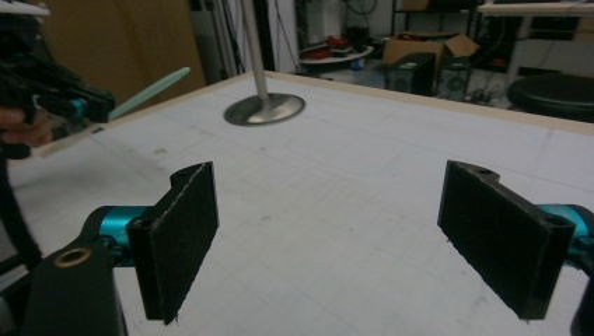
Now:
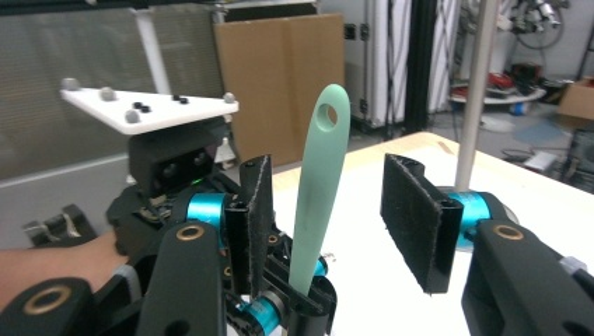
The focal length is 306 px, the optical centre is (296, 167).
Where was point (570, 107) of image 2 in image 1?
[388, 57]
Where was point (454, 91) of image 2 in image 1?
[305, 55]
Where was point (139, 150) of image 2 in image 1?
out of view
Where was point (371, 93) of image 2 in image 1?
[228, 61]
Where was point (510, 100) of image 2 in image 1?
[349, 57]
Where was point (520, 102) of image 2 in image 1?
[357, 59]
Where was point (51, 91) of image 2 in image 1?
out of view
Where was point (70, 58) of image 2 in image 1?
out of view
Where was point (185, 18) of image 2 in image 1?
out of view
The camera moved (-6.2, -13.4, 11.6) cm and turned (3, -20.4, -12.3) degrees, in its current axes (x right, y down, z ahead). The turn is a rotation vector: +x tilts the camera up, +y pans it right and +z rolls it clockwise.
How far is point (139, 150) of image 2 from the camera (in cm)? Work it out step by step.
In image 1: out of view, so can't triangulate
Estimated depth ~ 15.5 cm
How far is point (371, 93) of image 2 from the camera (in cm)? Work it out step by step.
In image 1: (228, 61)
Lens distortion: small
Without the rotation = (228, 61) rotated by (-3, 20.4, 12.3) degrees = (360, 79)
Parallax in y = 79 - 93 = -14 px
Pixels from centre = 79 - 167 = -88 px
Depth = (focal length * move down - pixels from centre * move ahead) / parallax = (306 * (-13.4) - (-88) * 11.6) / (-14) = (-4100.4 - (-1020.8)) / (-14) = -3079.6 / (-14) = 220.0 cm
